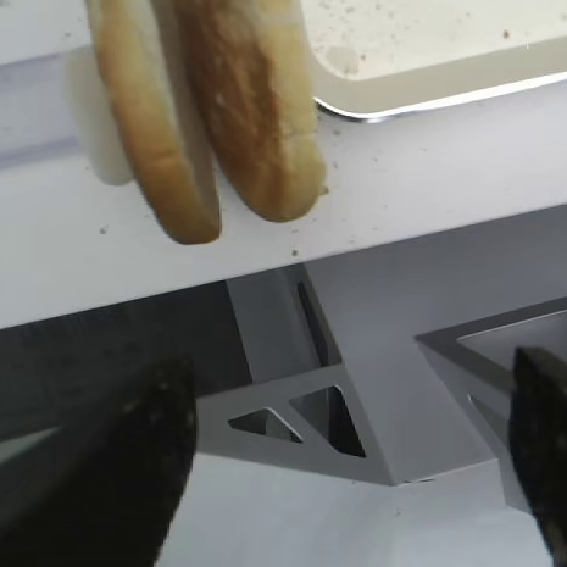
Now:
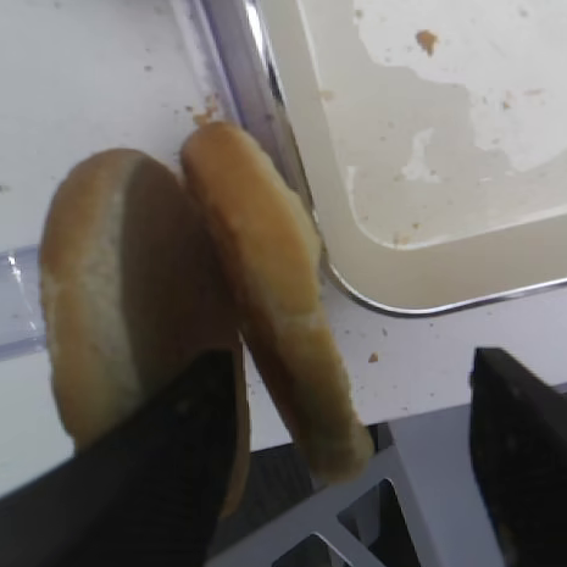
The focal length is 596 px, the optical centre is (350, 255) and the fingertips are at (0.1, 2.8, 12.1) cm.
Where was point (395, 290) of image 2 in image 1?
[348, 102]
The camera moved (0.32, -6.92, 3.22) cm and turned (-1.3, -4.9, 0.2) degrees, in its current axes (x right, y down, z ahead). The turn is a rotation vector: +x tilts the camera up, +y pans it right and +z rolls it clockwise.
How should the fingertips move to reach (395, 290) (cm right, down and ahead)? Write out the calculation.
Same point in image 1: (348, 102)
Lens distortion: small
Without the rotation = (348, 102) rotated by (1.3, 4.9, -0.2) degrees = (399, 87)
Parallax in y = 87 - 290 = -203 px
Pixels from centre = 87 - 255 = -168 px
Depth = (focal length * move down - pixels from centre * move ahead) / parallax = (596 * (-6.92) - (-168) * 3.22) / (-203) = (-4124.32 - (-540.96)) / (-203) = -3583.36 / (-203) = 17.7 cm
Right of the camera = (x - centre x) * depth / focal length = (395 - 350) * 17.7 / 596 = 1.3 cm
Down from the camera = (y - centre y) * depth / focal length = (290 - 255) * 17.7 / 596 = 1.0 cm
Offset = (right, down, depth) - fingertips = (1.3, 1.0, 17.7) - (0.1, 2.8, 12.1) = (1.2, -1.8, 5.6) cm
Would closing now pinch that exact spot? no
